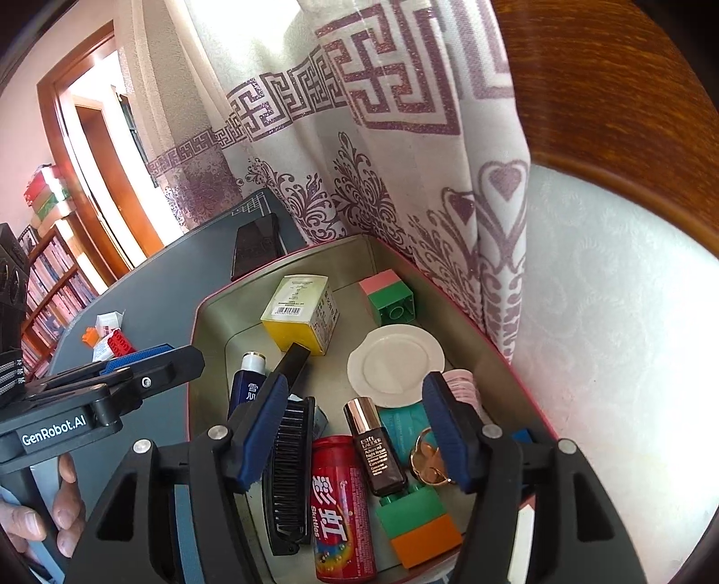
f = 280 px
**Question:** How far into the scene is the black comb at (287, 467), counting from the camera?
A: 5.3 cm
B: 20.9 cm
C: 13.2 cm
D: 8.4 cm
**Answer:** C

**Question:** In terms of distance to the camera, which is greater: point (387, 273) or point (179, 207)?
A: point (387, 273)
B: point (179, 207)
**Answer:** B

**Question:** Compute the depth of point (160, 175) in camera coordinates.
A: 26.1 cm
B: 50.2 cm
**Answer:** B

**Question:** From the camera's point of view, which is nearer: point (252, 466) or point (224, 397)?
A: point (252, 466)
B: point (224, 397)
**Answer:** A

**Question:** closest to cam between point (447, 336) and point (547, 338)?
A: point (447, 336)
B: point (547, 338)
**Answer:** B

**Question:** what is distance between the black comb at (287, 467) and point (387, 273)
A: 17.0 cm
B: 10.8 cm
**Answer:** A

**Question:** Compute the norm of the vector from point (447, 336) to point (160, 175).
A: 117.9 cm
B: 43.9 cm
C: 193.0 cm
D: 72.0 cm
**Answer:** D

